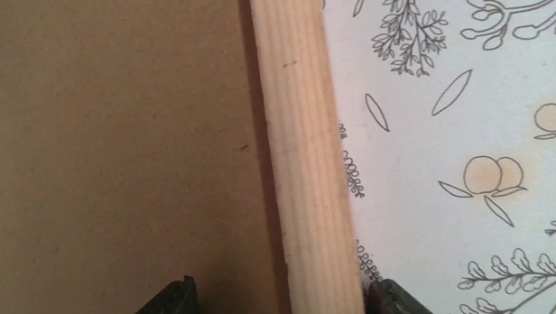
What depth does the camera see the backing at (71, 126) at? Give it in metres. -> 0.111 metres
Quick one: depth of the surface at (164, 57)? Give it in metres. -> 0.105 metres
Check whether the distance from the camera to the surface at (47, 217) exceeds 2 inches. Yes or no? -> yes
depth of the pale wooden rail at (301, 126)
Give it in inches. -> 3.3 inches
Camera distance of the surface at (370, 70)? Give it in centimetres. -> 10.1 centimetres
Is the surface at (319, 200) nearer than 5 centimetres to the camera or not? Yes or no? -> no
